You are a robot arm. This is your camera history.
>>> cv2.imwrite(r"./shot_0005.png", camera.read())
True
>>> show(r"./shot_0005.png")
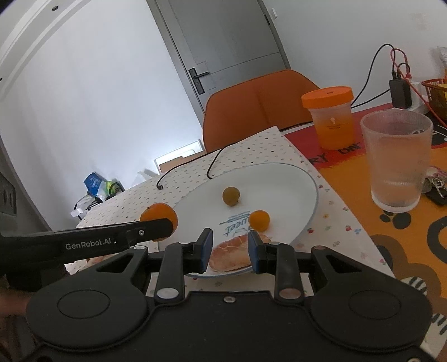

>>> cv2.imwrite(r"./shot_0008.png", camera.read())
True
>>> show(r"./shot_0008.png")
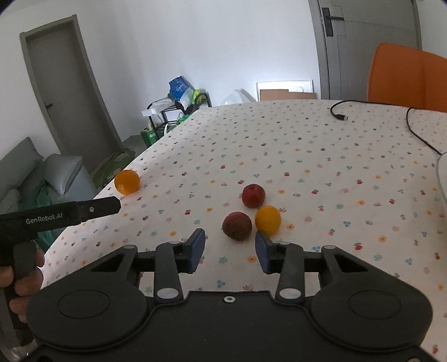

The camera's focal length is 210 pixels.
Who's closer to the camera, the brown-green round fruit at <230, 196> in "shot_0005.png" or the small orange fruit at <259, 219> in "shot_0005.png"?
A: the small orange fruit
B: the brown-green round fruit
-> A
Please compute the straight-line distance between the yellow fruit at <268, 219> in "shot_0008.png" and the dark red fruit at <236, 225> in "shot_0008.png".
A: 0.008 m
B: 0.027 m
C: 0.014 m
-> B
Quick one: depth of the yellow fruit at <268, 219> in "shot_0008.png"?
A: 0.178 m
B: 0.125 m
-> A
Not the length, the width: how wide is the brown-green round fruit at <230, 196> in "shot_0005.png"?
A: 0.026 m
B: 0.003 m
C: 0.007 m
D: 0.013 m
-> A
